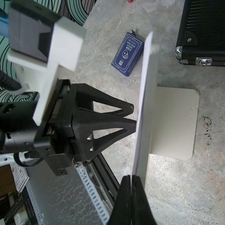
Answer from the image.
Question: How does the arm need to move the fingertips, in the gripper frame, to reach the small blue card box at [127, 53] (cm)?
Answer: 0.7 cm left, 6.6 cm up and 30.0 cm forward to reach the small blue card box at [127, 53].

